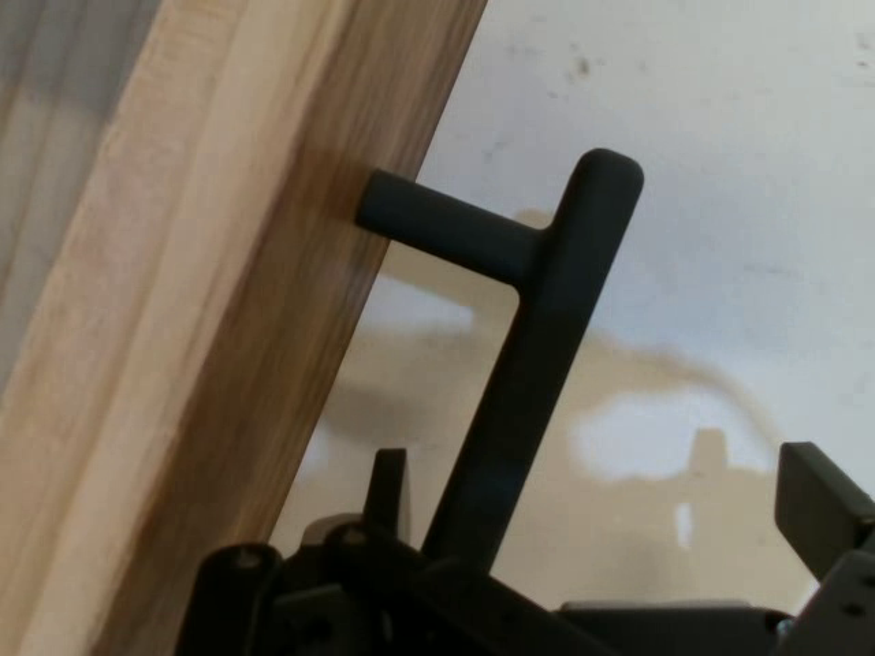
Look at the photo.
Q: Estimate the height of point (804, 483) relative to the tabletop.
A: About 7.5 cm
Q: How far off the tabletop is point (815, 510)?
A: About 7.9 cm
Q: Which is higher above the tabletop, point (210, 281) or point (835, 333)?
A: Point (210, 281)
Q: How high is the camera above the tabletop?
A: About 24.3 cm
